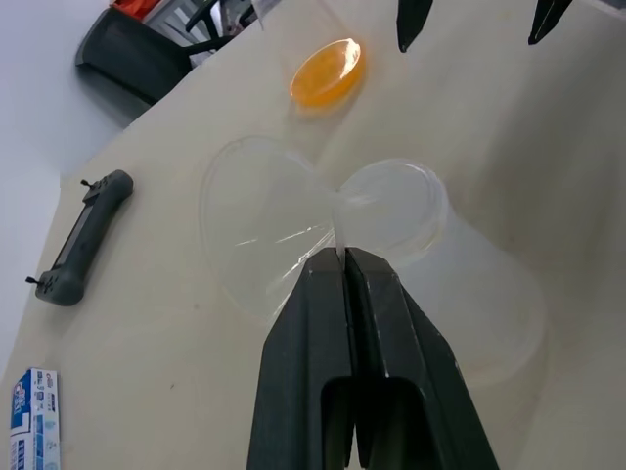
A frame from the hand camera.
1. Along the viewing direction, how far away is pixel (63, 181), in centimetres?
87
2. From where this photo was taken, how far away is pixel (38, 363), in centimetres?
53
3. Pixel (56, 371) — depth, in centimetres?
49
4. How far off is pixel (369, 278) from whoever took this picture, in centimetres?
7
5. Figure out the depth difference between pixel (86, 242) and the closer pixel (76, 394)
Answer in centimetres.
13
